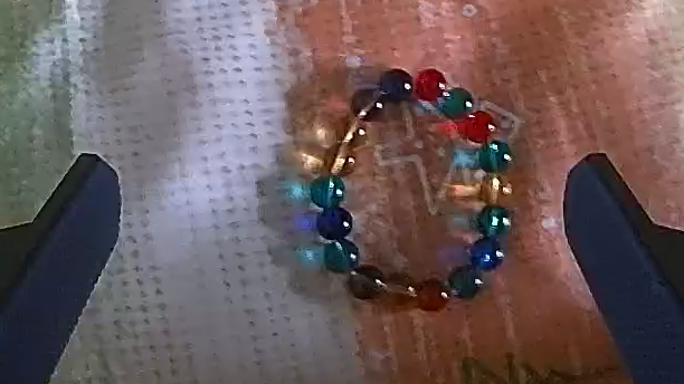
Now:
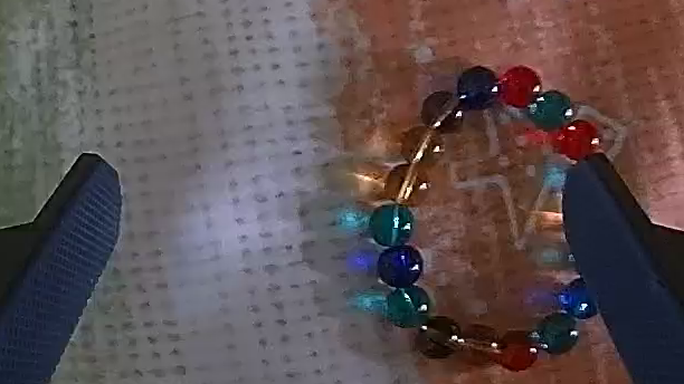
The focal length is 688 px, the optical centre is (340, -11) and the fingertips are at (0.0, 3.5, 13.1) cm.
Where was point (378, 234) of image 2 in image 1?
[317, 200]
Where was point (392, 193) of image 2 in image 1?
[328, 167]
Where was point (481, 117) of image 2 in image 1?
[399, 109]
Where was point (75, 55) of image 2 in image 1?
[83, 63]
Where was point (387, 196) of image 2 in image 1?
[324, 170]
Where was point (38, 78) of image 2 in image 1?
[54, 81]
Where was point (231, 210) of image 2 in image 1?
[203, 178]
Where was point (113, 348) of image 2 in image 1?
[109, 288]
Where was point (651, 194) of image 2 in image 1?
[546, 173]
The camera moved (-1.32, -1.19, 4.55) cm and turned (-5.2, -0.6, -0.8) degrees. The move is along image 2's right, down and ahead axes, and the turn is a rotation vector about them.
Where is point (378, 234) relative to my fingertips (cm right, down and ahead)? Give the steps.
Match in image 1: (317, 200)
Lens distortion: small
Without the rotation = (317, 200) rotated by (5.2, 0.6, 0.8) degrees = (322, 133)
Disparity in y = 133 − 234 = -101 px
Pixels from centre = 133 − (-11) = 144 px
Depth = (focal length × move down − pixels from centre × move ahead) ÷ disparity = (688 × (-1.19) − 144 × 4.55) ÷ (-101) = (-818.72 − 655.2) ÷ (-101) = -1473.92 ÷ (-101) = 14.6 cm
Right of the camera ≈ 0.8 cm
Down from the camera ≈ 5.5 cm
Offset = (right, down, depth) − fingertips = (0.8, 5.5, 14.6) − (0.0, 3.5, 13.1) = (0.8, 2.0, 1.5) cm
Is that point where the fingertips would close? no
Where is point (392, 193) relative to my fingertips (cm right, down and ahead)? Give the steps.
Match in image 1: (328, 167)
Lens distortion: small
Without the rotation = (328, 167) rotated by (5.2, 0.6, 0.8) degrees = (333, 102)
Disparity in y = 102 − 193 = -91 px
Pixels from centre = 102 − (-11) = 113 px
Depth = (focal length × move down − pixels from centre × move ahead) ÷ disparity = (688 × (-1.19) − 113 × 4.55) ÷ (-91) = (-818.72 − 514.15) ÷ (-91) = -1332.87 ÷ (-91) = 14.6 cm
Right of the camera ≈ 1.1 cm
Down from the camera ≈ 4.5 cm
Offset = (right, down, depth) − fingertips = (1.1, 4.5, 14.6) − (0.0, 3.5, 13.1) = (1.1, 1.0, 1.5) cm
Is that point where the fingertips would close? maybe
